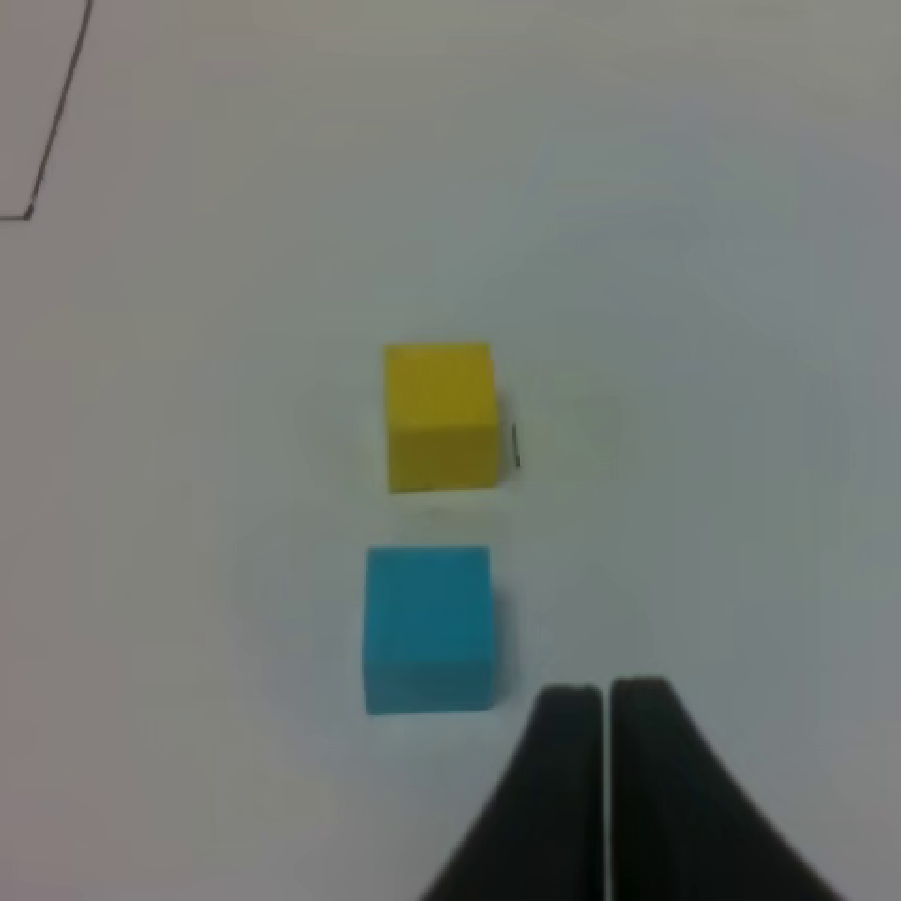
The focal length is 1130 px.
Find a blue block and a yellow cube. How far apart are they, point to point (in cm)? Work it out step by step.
Blue block: at (430, 605), depth ≈ 34.3 cm
Yellow cube: at (443, 408), depth ≈ 38.9 cm
Offset in the image plane ≈ 6.2 cm
Depth offset = 38.9 - 34.3 = 4.6 cm
Distance = √(offset in the image plane² + depth offset²) = √(6.2² + 4.6²) = 7.7 cm
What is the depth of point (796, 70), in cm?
60.1
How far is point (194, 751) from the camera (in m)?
0.35
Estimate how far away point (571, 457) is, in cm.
42.9
